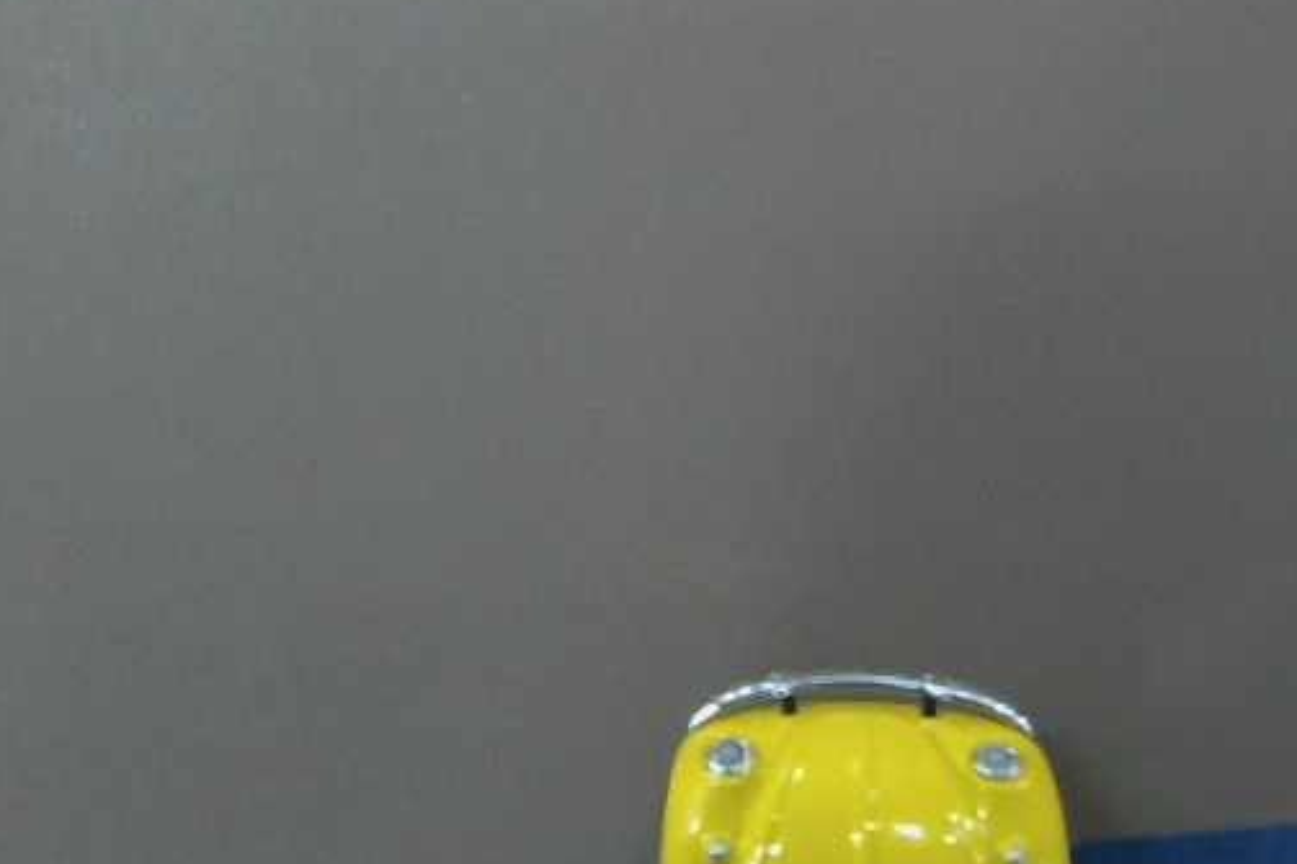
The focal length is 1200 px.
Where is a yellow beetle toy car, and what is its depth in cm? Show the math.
Location: (826, 790)
Edge pixels: (669, 793), (1055, 793)
Size in pixels = 1055 - 669 = 386 px
True size ≈ 4.5 cm
Distance from the camera = focal length * true size / size in pixels = 1200 * 4.5 / 386 = 14.0 cm
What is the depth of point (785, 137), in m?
0.19
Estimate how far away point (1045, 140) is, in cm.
18.8
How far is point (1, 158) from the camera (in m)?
0.19
